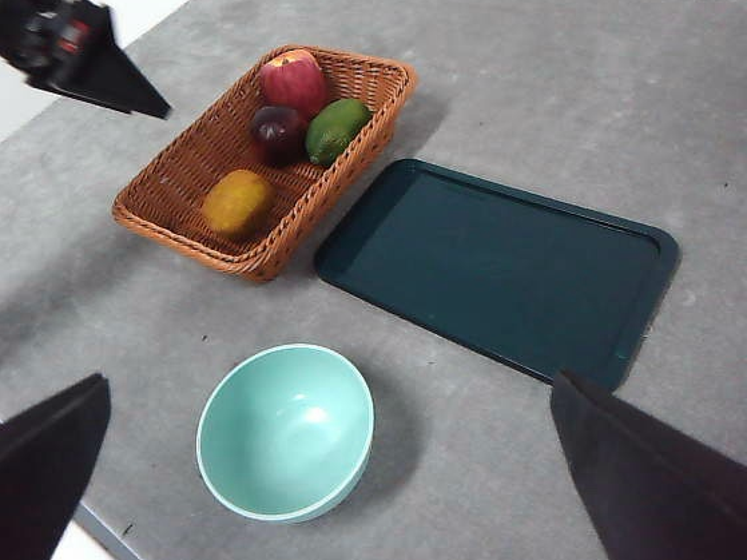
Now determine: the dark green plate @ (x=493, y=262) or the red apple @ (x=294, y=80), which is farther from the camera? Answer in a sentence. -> Of the dark green plate @ (x=493, y=262) and the red apple @ (x=294, y=80), the one sitting further away is the red apple.
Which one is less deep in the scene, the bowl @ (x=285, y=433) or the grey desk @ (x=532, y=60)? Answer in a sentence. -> The nearer to the camera, of the bowl @ (x=285, y=433) and the grey desk @ (x=532, y=60), is the bowl.
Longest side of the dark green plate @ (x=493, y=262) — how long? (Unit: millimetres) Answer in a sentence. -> The longest visible dimension of the dark green plate @ (x=493, y=262) is 269 millimetres.
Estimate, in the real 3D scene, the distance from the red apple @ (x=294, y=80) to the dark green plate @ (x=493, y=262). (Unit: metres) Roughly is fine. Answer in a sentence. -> The 3D distance between the red apple @ (x=294, y=80) and the dark green plate @ (x=493, y=262) comes to 0.28 metres.
